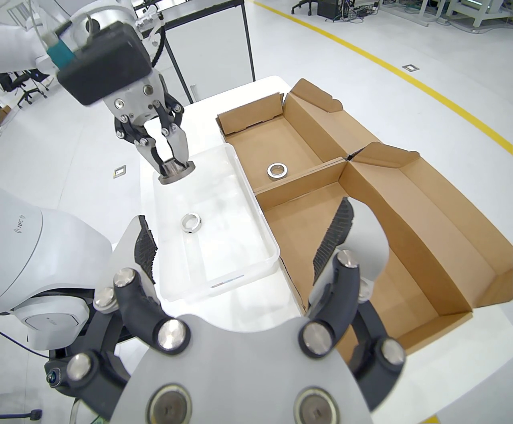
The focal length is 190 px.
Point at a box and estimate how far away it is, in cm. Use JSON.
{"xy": [449, 264], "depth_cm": 26.8}
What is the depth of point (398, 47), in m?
2.003
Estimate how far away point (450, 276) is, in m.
0.254
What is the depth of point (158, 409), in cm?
4.4
